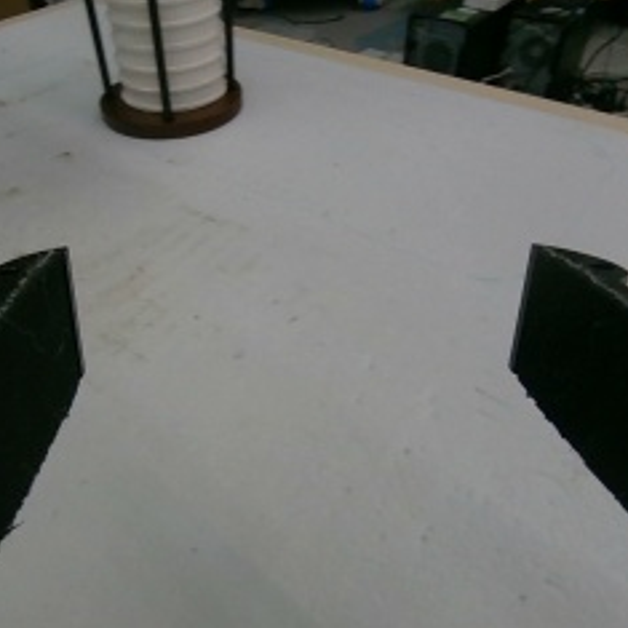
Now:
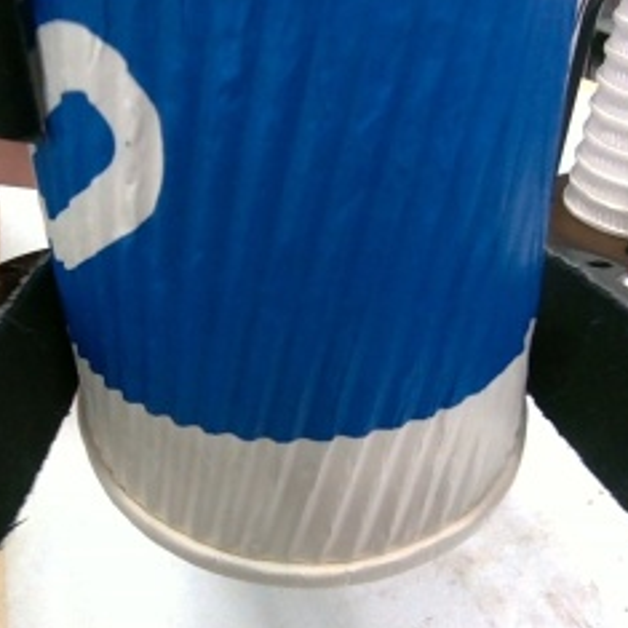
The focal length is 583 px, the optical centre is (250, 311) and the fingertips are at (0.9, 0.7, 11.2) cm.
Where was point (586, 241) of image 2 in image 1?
[141, 121]
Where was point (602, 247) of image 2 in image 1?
[150, 122]
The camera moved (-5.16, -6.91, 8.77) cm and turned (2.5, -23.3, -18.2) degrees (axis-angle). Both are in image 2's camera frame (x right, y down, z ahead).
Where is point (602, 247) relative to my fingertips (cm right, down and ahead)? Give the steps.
Same point in image 1: (150, 122)
Lens distortion: small
With the camera's turn undone = (150, 122) rotated by (-2.5, 23.3, 18.2) degrees = (449, 160)
Parallax in x = 449 - 602 = -153 px
Pixels from centre = 449 - 250 = 199 px
Depth = (focal length × move right - pixels from centre × move ahead) / parallax = (583 × (-5.16) - 199 × 8.77) / (-153) = (-3008.28 - 1745.23) / (-153) = -4753.51 / (-153) = 31.1 cm
Right of the camera = (x - centre x) × depth / focal length = (602 - 250) × 31.1 / 583 = 18.8 cm
Down from the camera = (y - centre y) × depth / focal length = (247 - 311) × 31.1 / 583 = -3.4 cm
Offset = (right, down, depth) - fingertips = (18.8, -3.4, 31.1) - (0.9, 0.7, 11.2) = (17.9, -4.1, 19.9) cm
Would closing now pinch that exact spot? no
